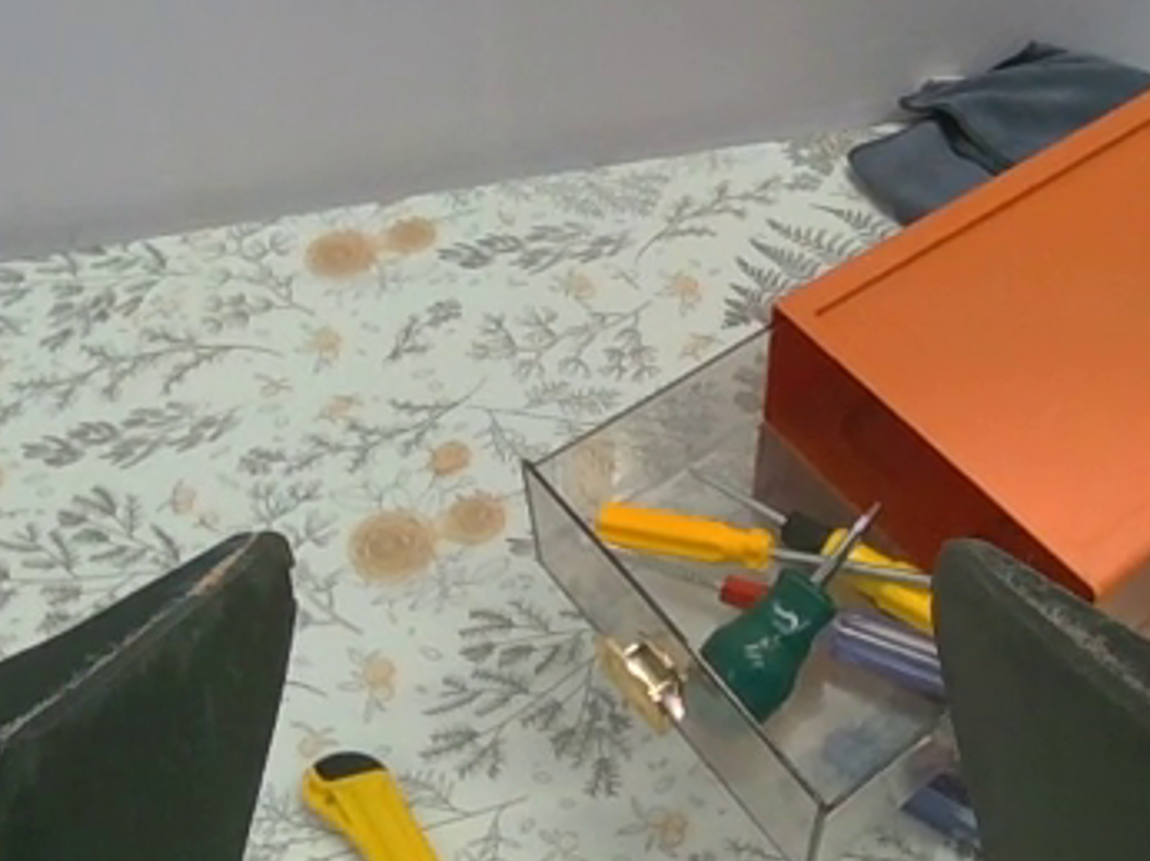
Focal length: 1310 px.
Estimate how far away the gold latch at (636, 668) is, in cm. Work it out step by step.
Real span ≈ 3.6 cm
Edge pixels: (608, 640), (683, 715)
Apparent span = √((683 − 608)² + (715 − 640)²) = 106 px
Distance = focal length × real span ÷ apparent span = 1310 × 3.6 ÷ 106 = 44.5 cm
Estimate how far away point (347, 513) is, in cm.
61.8
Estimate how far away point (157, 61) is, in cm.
68.0
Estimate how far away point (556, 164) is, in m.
0.785
